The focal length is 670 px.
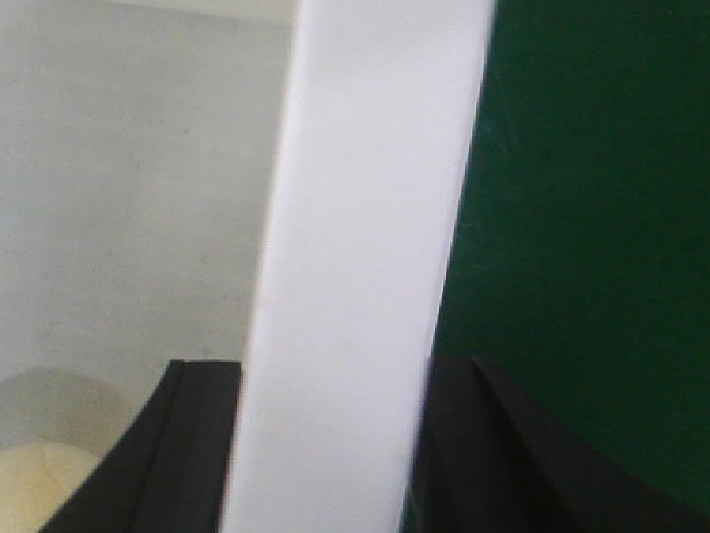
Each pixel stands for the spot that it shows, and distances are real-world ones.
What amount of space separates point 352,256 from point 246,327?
23.4cm

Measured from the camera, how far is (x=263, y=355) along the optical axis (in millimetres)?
76

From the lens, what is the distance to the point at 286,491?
0.251 feet

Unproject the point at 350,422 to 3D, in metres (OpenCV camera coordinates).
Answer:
(-0.001, 0.018, 0.078)

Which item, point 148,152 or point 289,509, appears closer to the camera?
point 289,509

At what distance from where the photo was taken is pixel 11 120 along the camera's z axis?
1.005ft

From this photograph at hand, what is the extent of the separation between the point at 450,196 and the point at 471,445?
0.124 feet

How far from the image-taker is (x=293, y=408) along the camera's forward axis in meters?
0.076

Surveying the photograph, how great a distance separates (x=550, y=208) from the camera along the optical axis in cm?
34.3

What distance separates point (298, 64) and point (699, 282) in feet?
1.183

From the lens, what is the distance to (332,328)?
0.076 metres

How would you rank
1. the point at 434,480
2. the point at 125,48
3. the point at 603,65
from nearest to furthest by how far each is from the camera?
the point at 434,480 < the point at 125,48 < the point at 603,65

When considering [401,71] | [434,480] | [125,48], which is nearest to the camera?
[401,71]

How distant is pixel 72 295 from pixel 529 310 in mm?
237

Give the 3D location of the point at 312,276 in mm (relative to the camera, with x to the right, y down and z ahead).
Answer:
(-5, 1, 76)

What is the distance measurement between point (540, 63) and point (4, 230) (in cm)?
29.5

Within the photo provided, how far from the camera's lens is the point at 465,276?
0.389 m

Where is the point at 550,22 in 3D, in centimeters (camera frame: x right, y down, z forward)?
(10.4, -13.1, 36.1)

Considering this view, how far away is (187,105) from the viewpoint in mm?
302

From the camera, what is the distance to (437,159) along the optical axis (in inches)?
2.93

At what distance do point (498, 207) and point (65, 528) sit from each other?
0.306 meters

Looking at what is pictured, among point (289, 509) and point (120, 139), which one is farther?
point (120, 139)

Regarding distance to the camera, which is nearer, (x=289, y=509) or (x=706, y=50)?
(x=289, y=509)
